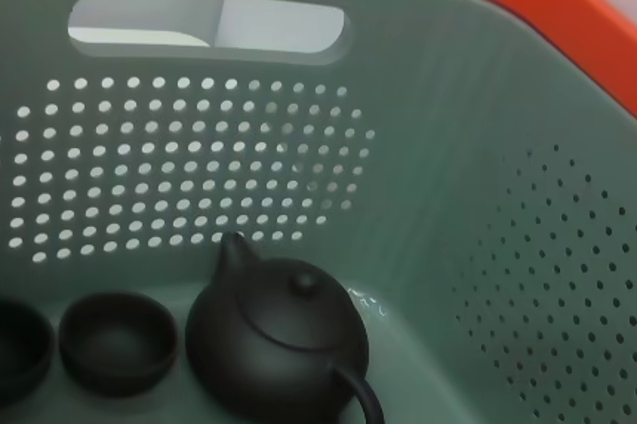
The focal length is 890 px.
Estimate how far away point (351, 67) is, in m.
0.38
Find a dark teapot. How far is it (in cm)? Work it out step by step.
Position in the image: (276, 335)
Opposite edges: (194, 305), (363, 377)
Span in the image = sqrt((363 - 194)^2 + (377 - 305)^2) = 184 px
Physical span: about 8.0 cm
Distance from the camera = focal length * physical span / span in the image = 890 * 8.0 / 184 = 38.7 cm
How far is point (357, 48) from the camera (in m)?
0.37
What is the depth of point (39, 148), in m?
0.34
